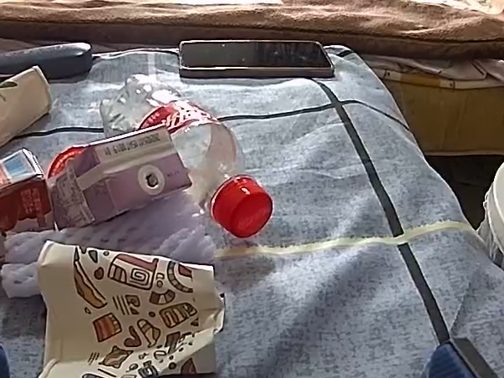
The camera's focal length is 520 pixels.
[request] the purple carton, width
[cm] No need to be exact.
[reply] 4 centimeters
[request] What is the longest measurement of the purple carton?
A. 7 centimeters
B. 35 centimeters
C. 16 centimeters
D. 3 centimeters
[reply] A. 7 centimeters
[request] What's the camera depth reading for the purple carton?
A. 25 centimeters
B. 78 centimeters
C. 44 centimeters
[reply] A. 25 centimeters
